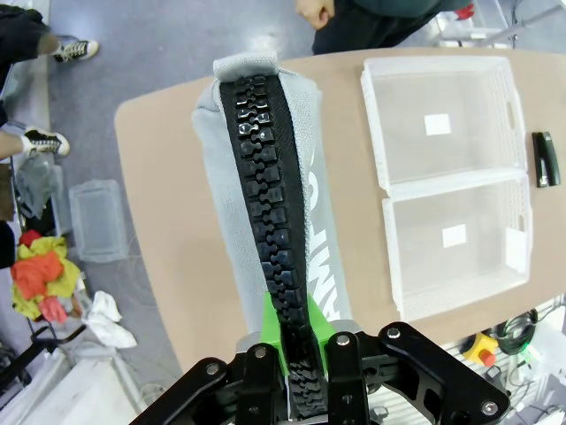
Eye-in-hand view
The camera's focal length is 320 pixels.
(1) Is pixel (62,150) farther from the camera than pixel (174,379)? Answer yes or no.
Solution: No
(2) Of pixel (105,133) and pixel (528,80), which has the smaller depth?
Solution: Pixel (528,80)
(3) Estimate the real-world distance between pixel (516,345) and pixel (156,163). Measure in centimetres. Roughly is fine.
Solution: Around 102 cm
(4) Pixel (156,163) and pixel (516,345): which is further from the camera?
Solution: Pixel (516,345)
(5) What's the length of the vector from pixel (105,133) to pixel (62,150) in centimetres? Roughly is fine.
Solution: Around 26 cm
